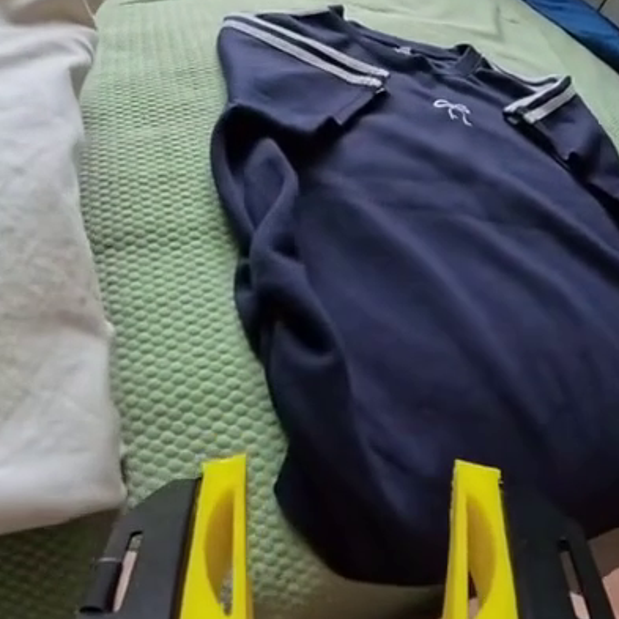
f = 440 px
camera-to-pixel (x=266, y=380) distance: 0.236 m
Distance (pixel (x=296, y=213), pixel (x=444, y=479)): 0.192 m
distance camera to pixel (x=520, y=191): 0.368 m
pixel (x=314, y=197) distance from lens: 0.317 m
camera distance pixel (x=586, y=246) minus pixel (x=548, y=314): 0.059 m
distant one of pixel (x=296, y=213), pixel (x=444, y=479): Pixel (x=296, y=213)
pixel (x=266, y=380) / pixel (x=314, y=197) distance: 0.143 m
